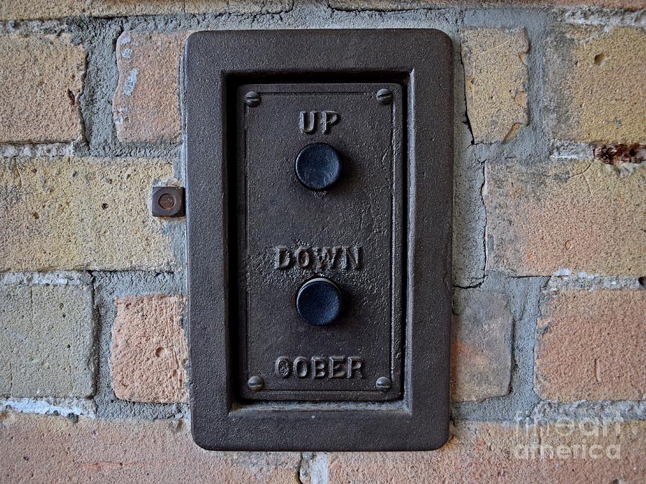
Q: Compute the depth of point 115,273 in camera coordinates.
A: approx. 31.6 centimeters
Q: What's the depth of the metal mounting frame @ 420,250 in this frame?
A: approx. 29.5 centimeters
Q: Depth to the red brick @ 481,346, please.
A: approx. 31.1 centimeters
Q: Report the depth value at the pink brick @ 147,86.
A: approx. 30.6 centimeters
Q: From where this photo was taken, how far away is the yellow brick @ 494,81?
A: approx. 30.1 centimeters
Q: Looking at this photo, what's the depth of point 232,234?
A: approx. 30.0 centimeters
Q: For this image, determine the depth of point 488,95.
A: approx. 30.1 centimeters
Q: How far would I have to move to get from point 488,95 to the red brick @ 481,346 in a straight line?
A: approx. 14.0 centimeters
